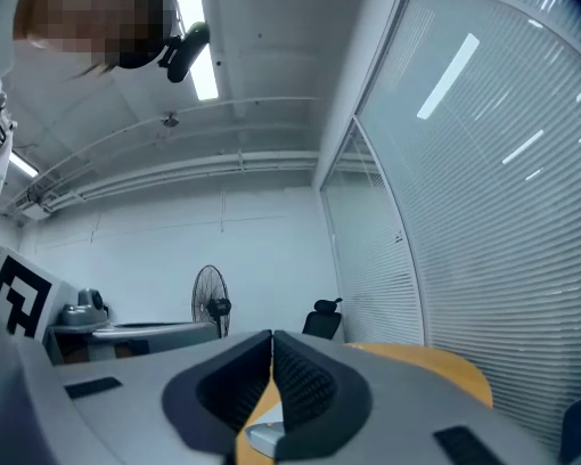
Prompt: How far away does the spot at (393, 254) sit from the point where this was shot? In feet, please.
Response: 3.4

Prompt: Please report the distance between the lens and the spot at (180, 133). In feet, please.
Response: 6.8

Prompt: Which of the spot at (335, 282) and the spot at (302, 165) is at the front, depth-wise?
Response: spot at (335, 282)

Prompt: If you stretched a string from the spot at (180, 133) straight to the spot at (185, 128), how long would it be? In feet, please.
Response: 0.5

